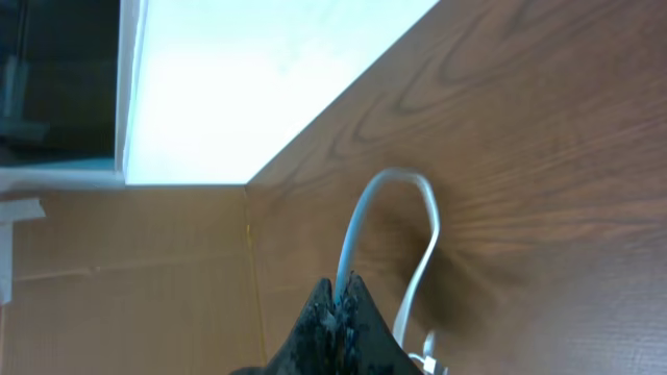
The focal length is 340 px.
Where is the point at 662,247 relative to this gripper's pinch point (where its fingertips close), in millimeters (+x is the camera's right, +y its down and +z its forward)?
(280, 17, 188)

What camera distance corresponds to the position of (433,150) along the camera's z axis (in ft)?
1.581

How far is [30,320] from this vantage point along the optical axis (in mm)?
762

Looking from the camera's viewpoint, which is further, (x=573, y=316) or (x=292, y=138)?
(x=292, y=138)

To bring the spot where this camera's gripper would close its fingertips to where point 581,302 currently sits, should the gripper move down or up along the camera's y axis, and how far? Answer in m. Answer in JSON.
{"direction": "down", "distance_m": 0.081}

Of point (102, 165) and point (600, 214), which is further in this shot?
point (102, 165)

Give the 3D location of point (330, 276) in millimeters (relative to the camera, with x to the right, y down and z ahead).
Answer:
(1, 188, 701)

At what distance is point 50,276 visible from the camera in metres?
0.802

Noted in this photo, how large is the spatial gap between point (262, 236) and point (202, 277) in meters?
0.204

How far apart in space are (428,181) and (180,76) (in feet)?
1.406

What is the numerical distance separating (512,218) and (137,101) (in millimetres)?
623

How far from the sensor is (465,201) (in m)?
0.439

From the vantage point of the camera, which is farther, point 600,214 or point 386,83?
point 386,83

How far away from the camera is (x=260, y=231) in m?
1.023

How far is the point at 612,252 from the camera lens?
1.018 feet

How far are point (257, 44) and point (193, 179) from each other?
625 mm

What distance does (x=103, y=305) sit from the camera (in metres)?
0.835

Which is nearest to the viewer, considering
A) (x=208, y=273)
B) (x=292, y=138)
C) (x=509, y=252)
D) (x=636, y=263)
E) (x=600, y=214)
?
(x=636, y=263)

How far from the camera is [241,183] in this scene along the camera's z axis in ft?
3.672

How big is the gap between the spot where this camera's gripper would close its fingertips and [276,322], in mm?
910

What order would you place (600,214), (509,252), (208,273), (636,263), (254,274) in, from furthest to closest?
(254,274)
(208,273)
(509,252)
(600,214)
(636,263)

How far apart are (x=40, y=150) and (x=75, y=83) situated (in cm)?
19.5

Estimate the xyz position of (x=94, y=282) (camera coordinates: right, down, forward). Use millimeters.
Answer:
(-592, 243, 839)

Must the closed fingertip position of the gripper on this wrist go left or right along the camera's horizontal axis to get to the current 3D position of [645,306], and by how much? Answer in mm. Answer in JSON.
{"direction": "right", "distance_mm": 274}

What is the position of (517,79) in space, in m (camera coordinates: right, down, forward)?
(0.212, -0.121, 0.382)

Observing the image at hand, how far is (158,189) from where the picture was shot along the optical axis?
3.222 ft

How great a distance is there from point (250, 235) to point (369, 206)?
595 mm
